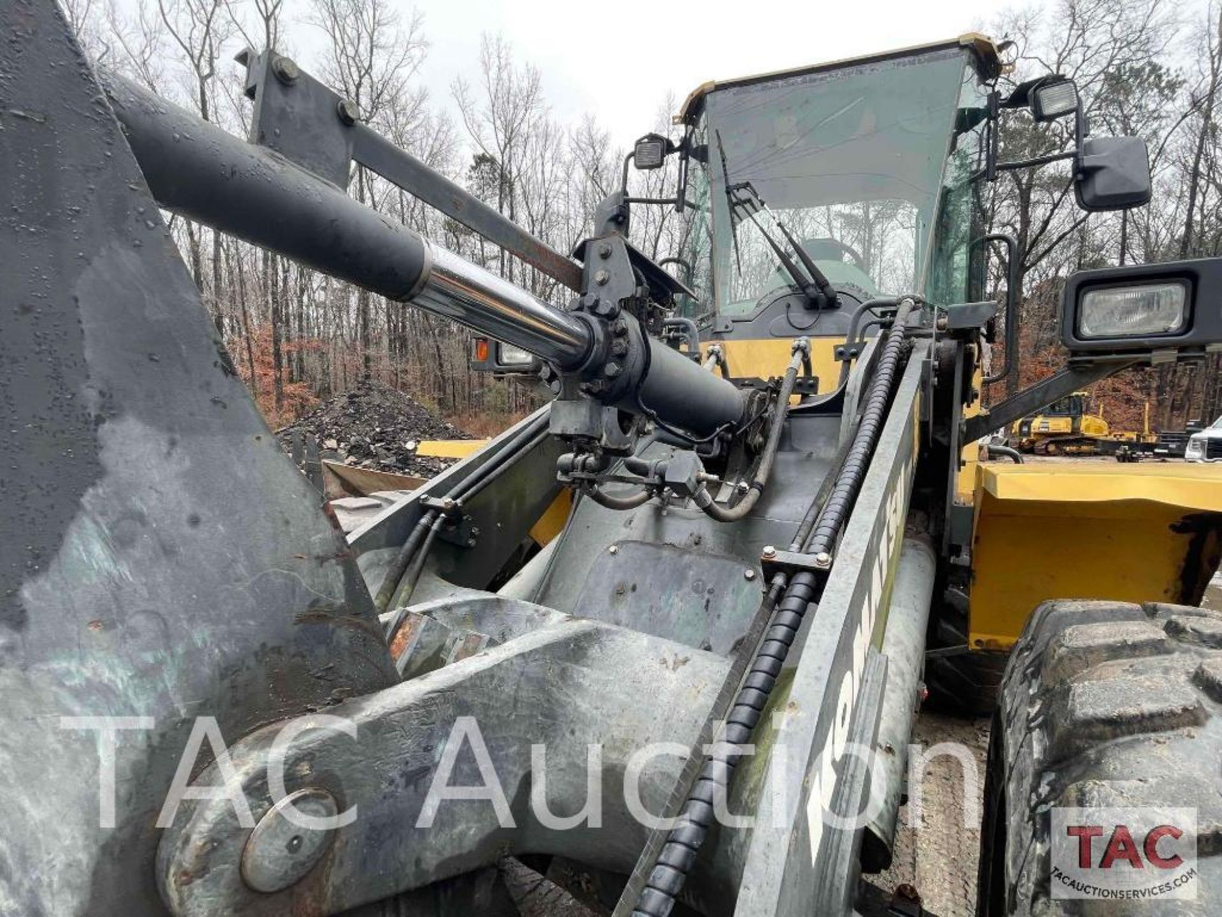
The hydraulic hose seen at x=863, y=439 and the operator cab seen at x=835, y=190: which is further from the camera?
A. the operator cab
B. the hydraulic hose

A

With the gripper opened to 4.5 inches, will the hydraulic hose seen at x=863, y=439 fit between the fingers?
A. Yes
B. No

A

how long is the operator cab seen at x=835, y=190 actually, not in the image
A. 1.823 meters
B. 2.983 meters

A

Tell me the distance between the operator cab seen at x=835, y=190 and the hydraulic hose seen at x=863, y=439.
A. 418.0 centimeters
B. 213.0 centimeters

B

